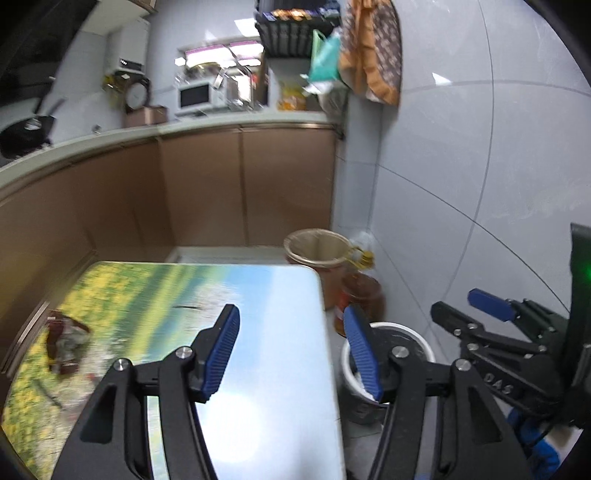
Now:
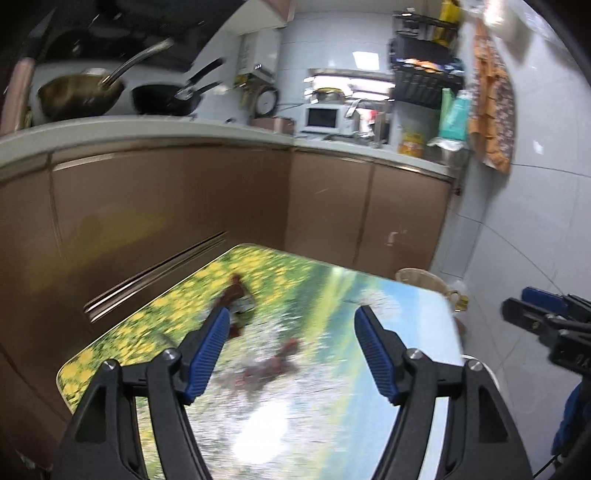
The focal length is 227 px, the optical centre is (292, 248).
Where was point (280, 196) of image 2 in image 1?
[153, 191]
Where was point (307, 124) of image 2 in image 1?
[180, 106]
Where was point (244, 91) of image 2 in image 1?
[113, 90]
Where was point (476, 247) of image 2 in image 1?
[376, 192]
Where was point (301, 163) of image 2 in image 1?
[171, 150]
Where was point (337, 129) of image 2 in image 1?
[211, 103]
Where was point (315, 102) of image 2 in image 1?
[187, 82]
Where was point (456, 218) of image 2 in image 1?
[345, 166]
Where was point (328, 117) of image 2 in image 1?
[200, 94]
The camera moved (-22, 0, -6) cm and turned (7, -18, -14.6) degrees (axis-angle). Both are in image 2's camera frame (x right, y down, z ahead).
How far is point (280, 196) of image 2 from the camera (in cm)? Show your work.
Same point in image 1: (153, 191)
Lens distortion: too large to triangulate
Depth by eye ≈ 119.3 cm
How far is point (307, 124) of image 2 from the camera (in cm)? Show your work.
Same point in image 1: (180, 106)
Lens distortion: too large to triangulate
Depth by eye ≈ 159.4 cm
